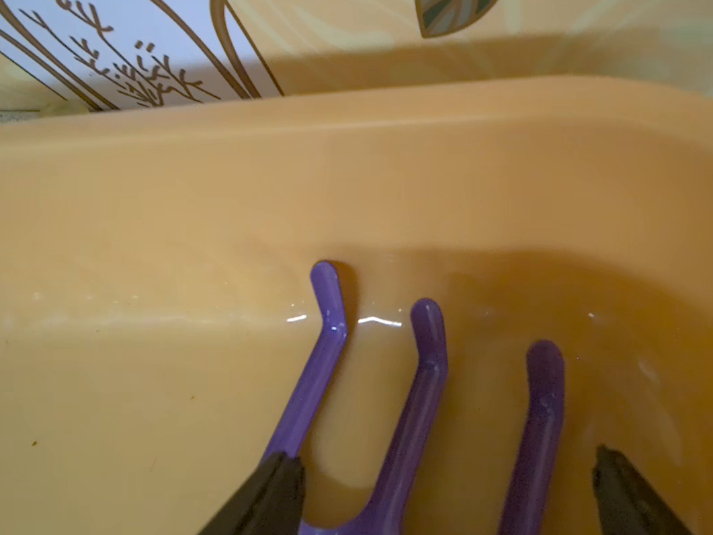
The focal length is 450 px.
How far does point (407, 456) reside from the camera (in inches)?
4.58

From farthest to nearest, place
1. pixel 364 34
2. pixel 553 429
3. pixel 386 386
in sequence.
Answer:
pixel 364 34 → pixel 386 386 → pixel 553 429

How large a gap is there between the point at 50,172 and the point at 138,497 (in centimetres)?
8.2

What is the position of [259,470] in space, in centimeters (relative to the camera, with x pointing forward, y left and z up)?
(9.4, 1.7, -3.5)

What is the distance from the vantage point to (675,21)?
4.56 inches

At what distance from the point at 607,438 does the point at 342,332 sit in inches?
2.86

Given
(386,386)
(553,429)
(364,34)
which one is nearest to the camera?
(553,429)

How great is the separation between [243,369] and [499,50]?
0.12 metres

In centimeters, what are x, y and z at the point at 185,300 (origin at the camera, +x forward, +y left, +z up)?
(15.0, 5.0, -0.8)

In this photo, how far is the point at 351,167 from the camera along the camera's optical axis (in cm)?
9.5

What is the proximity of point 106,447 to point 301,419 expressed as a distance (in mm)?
59

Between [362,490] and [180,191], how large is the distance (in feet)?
0.27

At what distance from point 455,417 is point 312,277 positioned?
0.05m

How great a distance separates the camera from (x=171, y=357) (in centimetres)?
15.3

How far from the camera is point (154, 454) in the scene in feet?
0.47

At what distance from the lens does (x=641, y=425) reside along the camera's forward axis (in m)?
0.10

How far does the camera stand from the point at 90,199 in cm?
12.7

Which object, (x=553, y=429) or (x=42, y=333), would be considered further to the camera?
(x=42, y=333)

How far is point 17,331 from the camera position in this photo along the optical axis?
0.17 meters

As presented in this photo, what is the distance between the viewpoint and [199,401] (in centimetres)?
14.4

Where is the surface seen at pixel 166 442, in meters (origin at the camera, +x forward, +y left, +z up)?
(0.142, 0.051, -0.044)

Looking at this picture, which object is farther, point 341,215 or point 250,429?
point 250,429

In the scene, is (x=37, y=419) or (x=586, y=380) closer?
(x=586, y=380)
